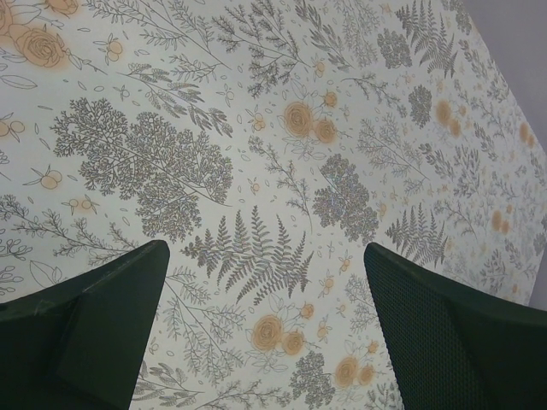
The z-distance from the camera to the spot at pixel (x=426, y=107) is 0.497 m.
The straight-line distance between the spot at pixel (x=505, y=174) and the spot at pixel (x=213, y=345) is 0.636 m.
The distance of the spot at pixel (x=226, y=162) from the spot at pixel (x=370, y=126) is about 0.213 m.
